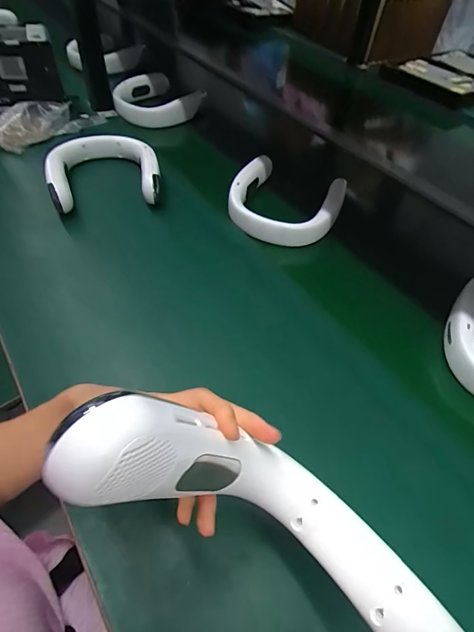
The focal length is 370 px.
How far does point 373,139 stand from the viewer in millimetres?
1669

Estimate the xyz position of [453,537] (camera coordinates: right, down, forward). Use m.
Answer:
(0.226, 0.231, 0.383)

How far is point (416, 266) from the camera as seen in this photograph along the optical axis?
2.928 feet

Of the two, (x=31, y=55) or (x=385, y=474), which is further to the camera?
(x=31, y=55)

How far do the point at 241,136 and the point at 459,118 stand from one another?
734mm

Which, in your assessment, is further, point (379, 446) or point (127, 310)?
point (127, 310)

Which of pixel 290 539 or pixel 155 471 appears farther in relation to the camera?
pixel 290 539

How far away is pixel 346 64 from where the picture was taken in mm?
1350

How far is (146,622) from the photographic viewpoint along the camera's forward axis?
297mm

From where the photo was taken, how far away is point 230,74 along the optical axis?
109.8cm

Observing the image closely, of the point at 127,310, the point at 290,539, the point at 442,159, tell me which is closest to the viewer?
the point at 290,539

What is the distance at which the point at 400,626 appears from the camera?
0.21 metres

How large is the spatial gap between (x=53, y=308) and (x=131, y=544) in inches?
14.80

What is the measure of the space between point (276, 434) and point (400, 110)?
5.338ft

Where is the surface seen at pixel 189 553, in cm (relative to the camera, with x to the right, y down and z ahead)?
(-4.3, 21.4, 33.1)

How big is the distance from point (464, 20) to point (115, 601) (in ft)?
6.52

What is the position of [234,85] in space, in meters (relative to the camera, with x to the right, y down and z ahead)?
(-0.008, -0.699, 1.115)

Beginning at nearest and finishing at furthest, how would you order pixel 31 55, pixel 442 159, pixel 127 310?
pixel 127 310
pixel 31 55
pixel 442 159

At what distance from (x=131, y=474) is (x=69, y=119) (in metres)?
0.85

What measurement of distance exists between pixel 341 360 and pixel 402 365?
0.254 feet

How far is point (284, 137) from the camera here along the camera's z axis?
1188 millimetres

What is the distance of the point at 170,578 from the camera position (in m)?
0.32

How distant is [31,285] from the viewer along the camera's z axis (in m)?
0.57
